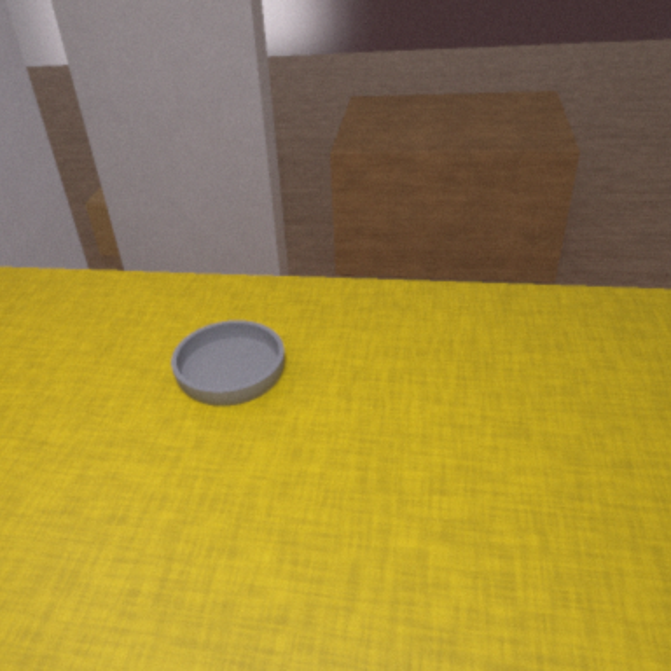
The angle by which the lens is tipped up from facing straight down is 53°.
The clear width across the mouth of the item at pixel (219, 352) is 10.3 cm.
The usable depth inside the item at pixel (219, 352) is 1.8 cm.
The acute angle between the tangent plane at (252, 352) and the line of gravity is 90°.
